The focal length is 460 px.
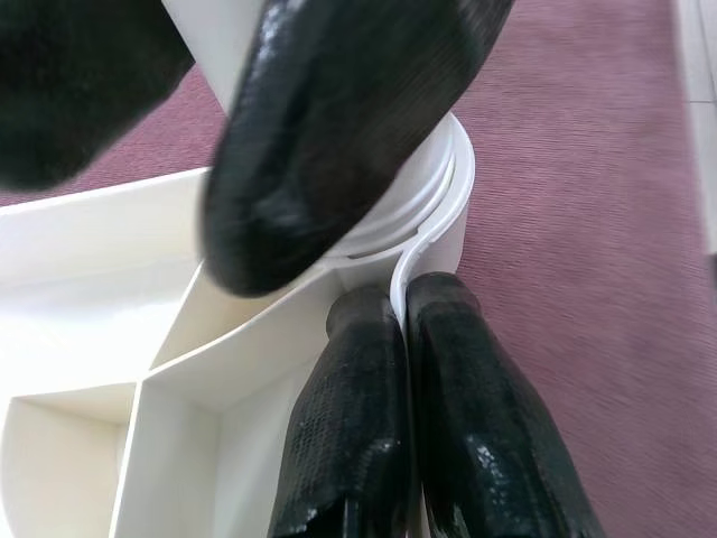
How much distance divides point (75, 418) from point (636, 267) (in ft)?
0.679

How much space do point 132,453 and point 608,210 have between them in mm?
189

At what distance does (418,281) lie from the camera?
8.5 cm

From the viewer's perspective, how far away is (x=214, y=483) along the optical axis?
13.4 cm

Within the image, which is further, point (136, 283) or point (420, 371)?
point (136, 283)

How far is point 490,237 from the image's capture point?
0.189 meters

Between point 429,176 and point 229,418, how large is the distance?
0.324ft

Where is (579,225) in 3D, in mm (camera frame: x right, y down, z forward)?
(88, -17, 186)

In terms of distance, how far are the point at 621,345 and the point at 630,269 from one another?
0.032 meters

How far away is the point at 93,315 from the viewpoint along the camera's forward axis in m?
0.197

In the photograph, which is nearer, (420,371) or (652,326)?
(420,371)

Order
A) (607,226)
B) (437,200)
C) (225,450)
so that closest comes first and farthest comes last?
(437,200) < (225,450) < (607,226)

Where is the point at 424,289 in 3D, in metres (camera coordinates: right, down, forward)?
(0.011, 0.004, 0.082)

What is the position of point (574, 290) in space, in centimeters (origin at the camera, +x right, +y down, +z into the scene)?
(7.9, 0.9, 17.1)

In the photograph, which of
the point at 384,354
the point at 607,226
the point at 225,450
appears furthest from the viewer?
the point at 607,226

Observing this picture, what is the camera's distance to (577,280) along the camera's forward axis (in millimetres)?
173

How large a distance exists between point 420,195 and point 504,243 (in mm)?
107

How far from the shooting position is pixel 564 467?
0.184ft

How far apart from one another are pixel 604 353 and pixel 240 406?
123 mm

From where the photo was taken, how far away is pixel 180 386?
0.412ft

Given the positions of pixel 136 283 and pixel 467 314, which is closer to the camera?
pixel 467 314

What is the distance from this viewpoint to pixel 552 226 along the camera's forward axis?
0.187 m

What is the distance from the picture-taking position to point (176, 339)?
13.1cm
